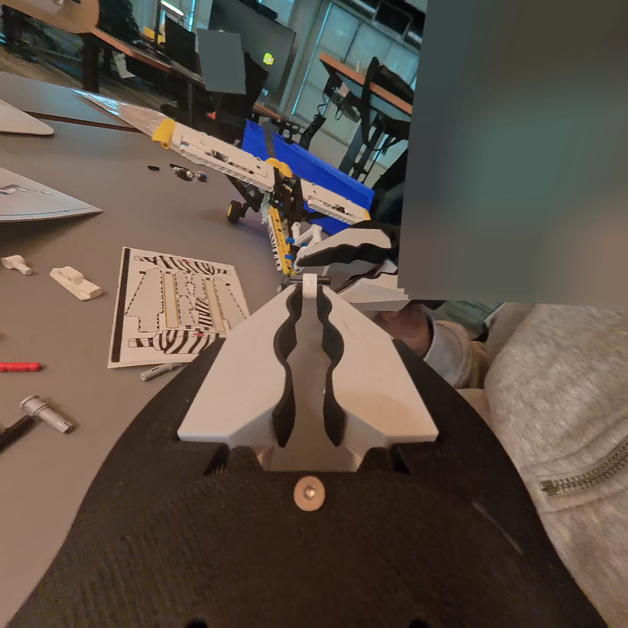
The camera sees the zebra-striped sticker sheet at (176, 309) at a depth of 22cm.
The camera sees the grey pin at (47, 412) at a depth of 13cm.
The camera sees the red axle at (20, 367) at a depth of 14cm.
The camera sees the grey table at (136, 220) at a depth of 29cm.
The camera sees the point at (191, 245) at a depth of 30cm.
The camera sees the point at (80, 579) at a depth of 4cm.
